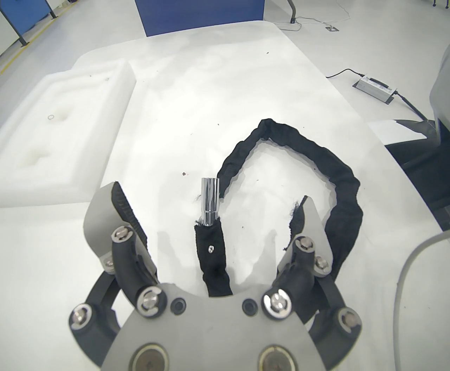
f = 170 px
wondering how long the chrome cylinder at pixel (210, 184) is
Use a full sentence.
=> The span of the chrome cylinder at pixel (210, 184) along its longest direction is 1.9in.
